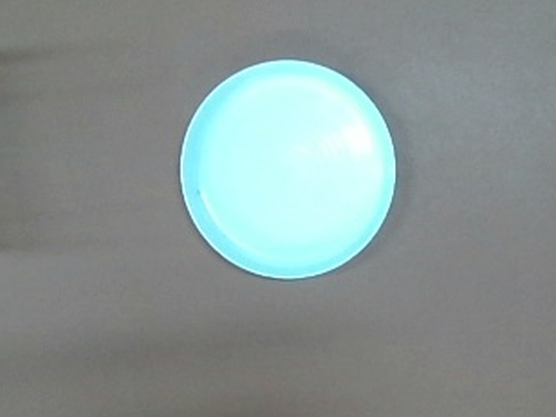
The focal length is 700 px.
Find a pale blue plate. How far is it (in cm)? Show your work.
Position in the image: (286, 170)
Edge pixels: (287, 60), (287, 278)
Size in pixels = 278 - 60 = 218 px
Physical size: about 18.6 cm
Depth = focal length * physical size / size in pixels = 700 * 18.6 / 218 = 59.7 cm
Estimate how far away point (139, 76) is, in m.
0.604
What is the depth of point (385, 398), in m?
0.643
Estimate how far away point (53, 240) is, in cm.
62.6
